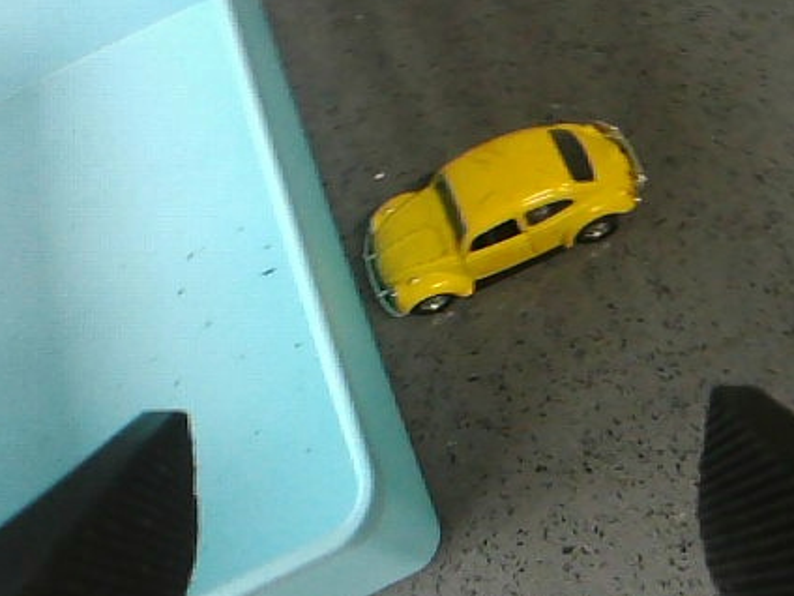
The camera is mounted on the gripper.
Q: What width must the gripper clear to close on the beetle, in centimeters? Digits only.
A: 4.7
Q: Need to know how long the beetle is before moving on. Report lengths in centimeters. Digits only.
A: 11.5
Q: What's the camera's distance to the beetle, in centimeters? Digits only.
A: 33.0
